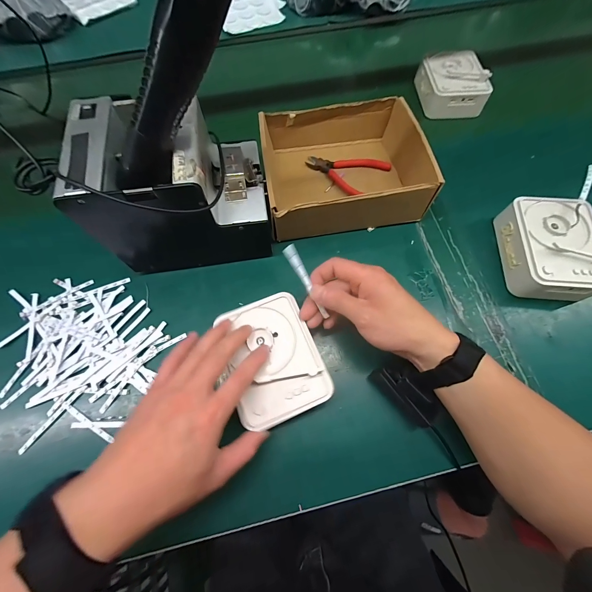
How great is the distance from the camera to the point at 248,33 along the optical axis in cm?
60.2

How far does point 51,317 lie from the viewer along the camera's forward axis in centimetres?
34.3

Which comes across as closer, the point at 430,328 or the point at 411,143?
the point at 430,328

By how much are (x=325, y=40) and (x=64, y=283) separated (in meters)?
0.769

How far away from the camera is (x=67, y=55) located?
2.086 feet

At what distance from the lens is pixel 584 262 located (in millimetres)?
318

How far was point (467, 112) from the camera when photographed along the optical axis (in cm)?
47.5

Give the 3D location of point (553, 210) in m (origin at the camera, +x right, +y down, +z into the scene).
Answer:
(0.325, -0.108, 0.346)

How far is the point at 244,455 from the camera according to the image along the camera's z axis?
0.241m

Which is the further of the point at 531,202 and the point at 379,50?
the point at 379,50

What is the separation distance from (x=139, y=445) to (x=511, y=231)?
465 millimetres

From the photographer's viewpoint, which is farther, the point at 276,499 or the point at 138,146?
the point at 276,499

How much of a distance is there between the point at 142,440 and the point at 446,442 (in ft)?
0.945

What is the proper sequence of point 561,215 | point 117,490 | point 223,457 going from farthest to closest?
point 561,215 → point 223,457 → point 117,490

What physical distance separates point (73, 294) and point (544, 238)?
592 mm

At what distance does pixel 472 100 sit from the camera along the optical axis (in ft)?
1.513

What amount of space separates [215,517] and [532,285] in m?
0.420

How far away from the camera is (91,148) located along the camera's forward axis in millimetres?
249

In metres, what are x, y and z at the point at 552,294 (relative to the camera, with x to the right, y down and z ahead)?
(0.308, -0.001, 0.329)

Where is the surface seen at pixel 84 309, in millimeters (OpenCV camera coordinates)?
(-269, 17, 349)

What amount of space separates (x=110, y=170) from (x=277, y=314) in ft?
0.692

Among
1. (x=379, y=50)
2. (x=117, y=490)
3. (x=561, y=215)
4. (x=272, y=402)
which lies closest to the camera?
(x=117, y=490)

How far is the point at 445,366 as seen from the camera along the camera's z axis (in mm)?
247
